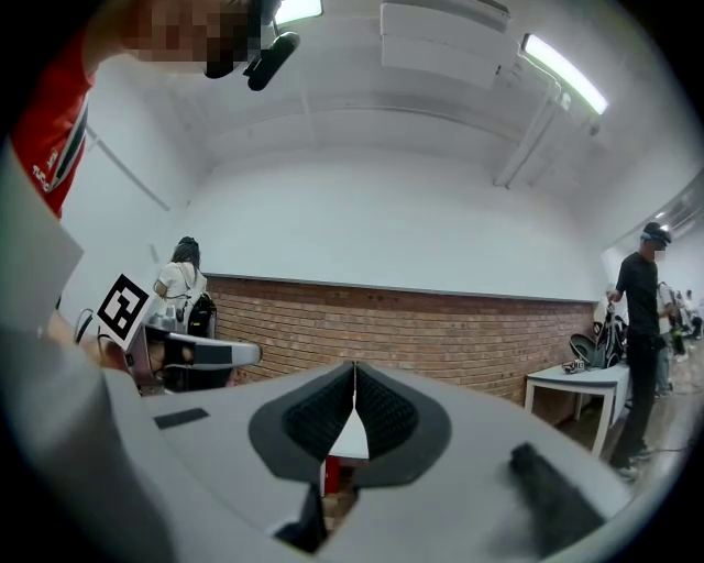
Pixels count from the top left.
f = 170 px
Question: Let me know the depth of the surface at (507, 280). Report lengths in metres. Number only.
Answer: 1.08

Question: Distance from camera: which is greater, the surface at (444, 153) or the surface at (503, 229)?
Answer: surface at (444, 153)

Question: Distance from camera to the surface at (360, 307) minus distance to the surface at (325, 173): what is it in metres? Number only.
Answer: -0.31

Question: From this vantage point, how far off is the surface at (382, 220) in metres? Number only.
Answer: 1.29

